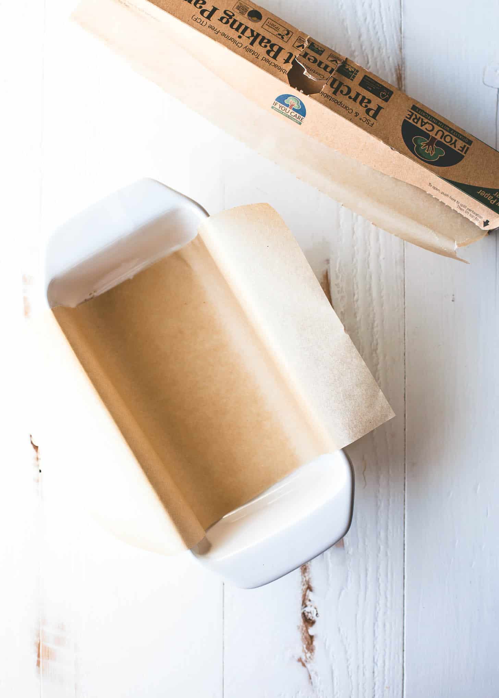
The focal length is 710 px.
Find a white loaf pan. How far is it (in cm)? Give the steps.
Pixel: (283, 503)
Edge pixels: (96, 204), (302, 562)
Size in the image = √((302 − 96)² + (562 − 204)²) = 413 px
Physical size ≈ 24.0 cm
Depth = focal length × physical size / size in the image = 710 × 24.0 / 413 = 41.3 cm
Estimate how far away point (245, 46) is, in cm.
41.5
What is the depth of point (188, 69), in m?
0.458
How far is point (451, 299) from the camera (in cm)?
49.0
